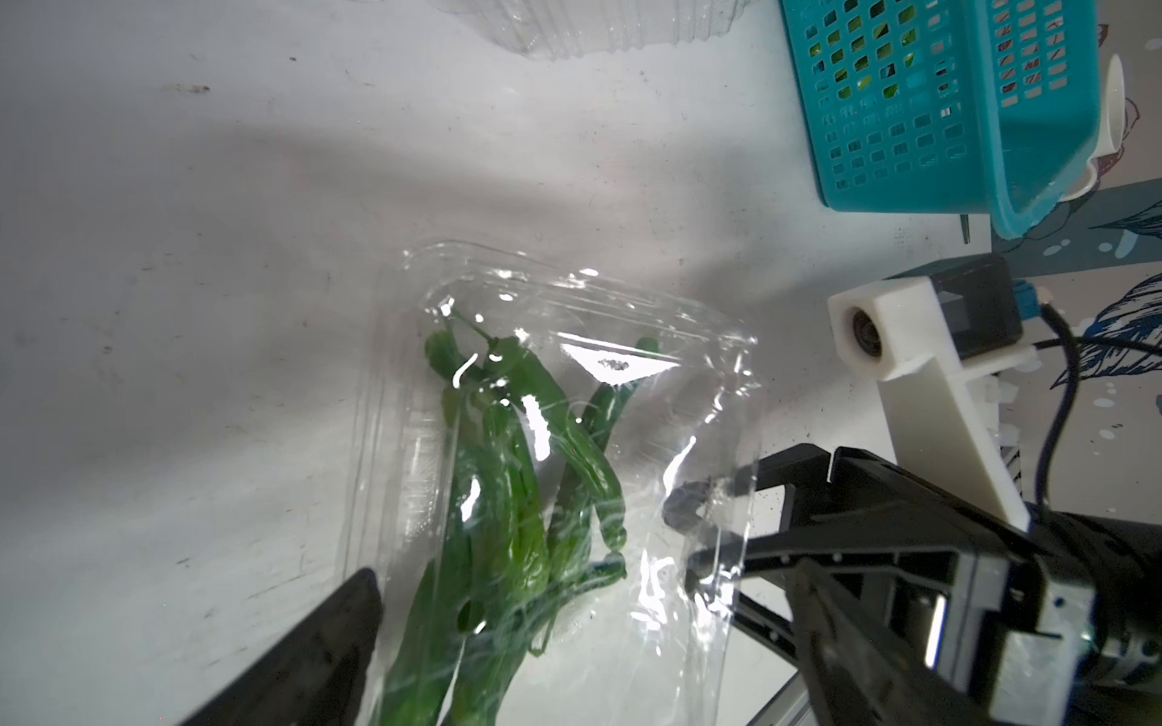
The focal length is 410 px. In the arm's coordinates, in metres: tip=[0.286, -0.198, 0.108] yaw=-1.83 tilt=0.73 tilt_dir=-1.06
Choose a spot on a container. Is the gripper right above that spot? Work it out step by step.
Container: pixel (950, 99)
Spot straight below the gripper: (485, 506)
Offset right in the picture ~ 0.231 m
Offset up in the picture ~ 0.179 m
Picture right, in the arm's axes = (cos(yaw), sin(yaw)) = (cos(-1.83), sin(-1.83)) = (-0.256, -0.967)
Picture up, in the arm's axes = (-sin(yaw), cos(yaw)) = (0.967, -0.256)
Move = offset right * picture right + offset up * picture up = 0.231 * (-0.256, -0.967) + 0.179 * (0.967, -0.256) = (0.114, -0.269) m
Goal = tip + move = (0.286, -0.198) + (0.114, -0.269) = (0.400, -0.467) m
Distance to move = sqrt(0.114**2 + (-0.269)**2) = 0.292 m
Lined up (within 0.02 m)? 0.292 >= 0.02, so no
